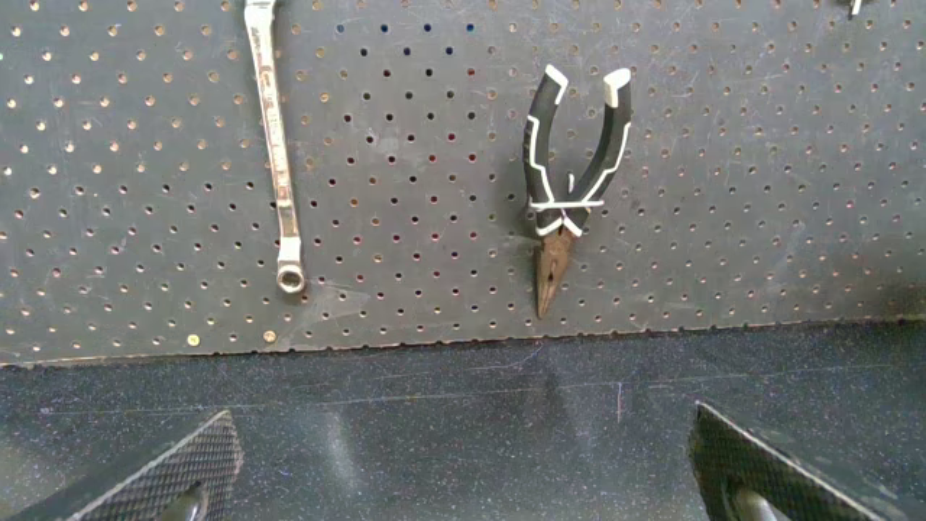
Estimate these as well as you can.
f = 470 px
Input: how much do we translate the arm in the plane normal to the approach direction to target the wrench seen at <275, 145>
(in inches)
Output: 4.8 inches left; 0.4 inches up
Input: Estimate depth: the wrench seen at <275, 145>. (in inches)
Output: Roughly 11.1 inches
